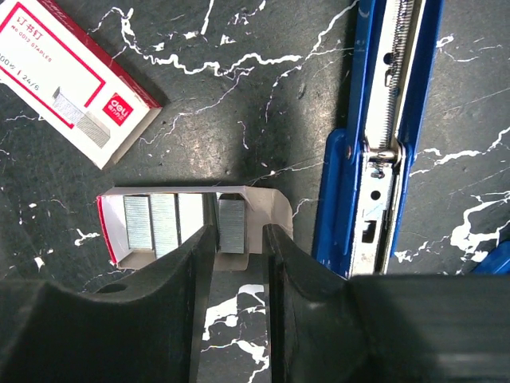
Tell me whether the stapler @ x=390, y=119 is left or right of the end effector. Horizontally, the stapler @ x=390, y=119 is offset from the gripper to the right.
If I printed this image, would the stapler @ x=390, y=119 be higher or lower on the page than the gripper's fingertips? In the image, the stapler @ x=390, y=119 appears higher than the gripper's fingertips.
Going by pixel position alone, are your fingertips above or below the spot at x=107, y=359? In the picture, the fingertips are above the spot at x=107, y=359.
